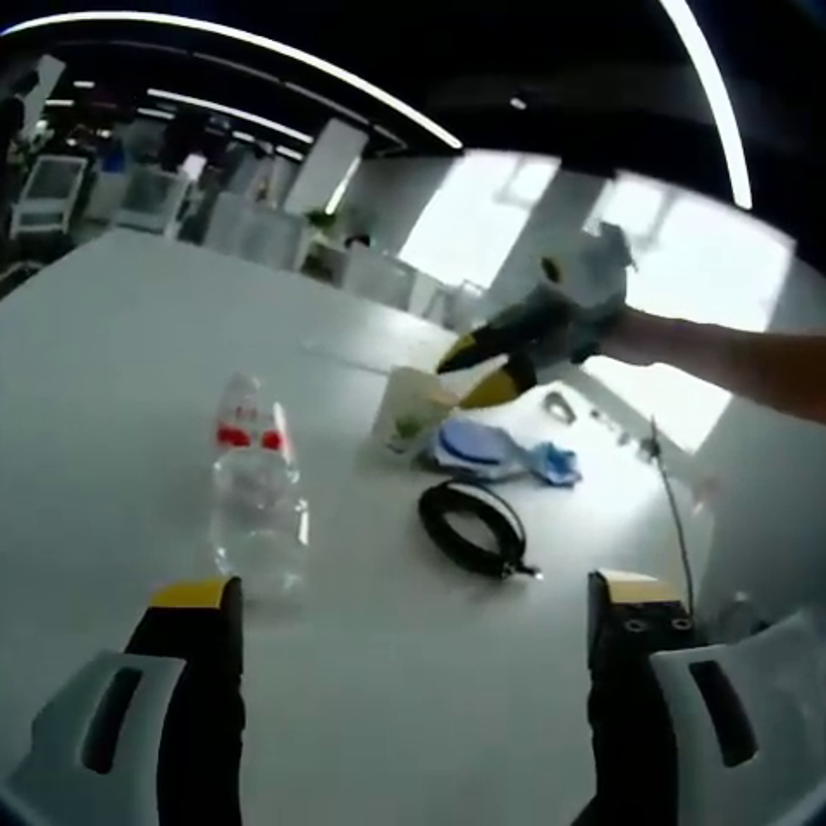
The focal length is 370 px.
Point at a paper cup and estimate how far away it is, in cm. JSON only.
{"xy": [417, 403], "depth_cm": 33.1}
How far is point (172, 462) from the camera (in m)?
0.216
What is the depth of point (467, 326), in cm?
190.4
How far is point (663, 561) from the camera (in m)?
0.493
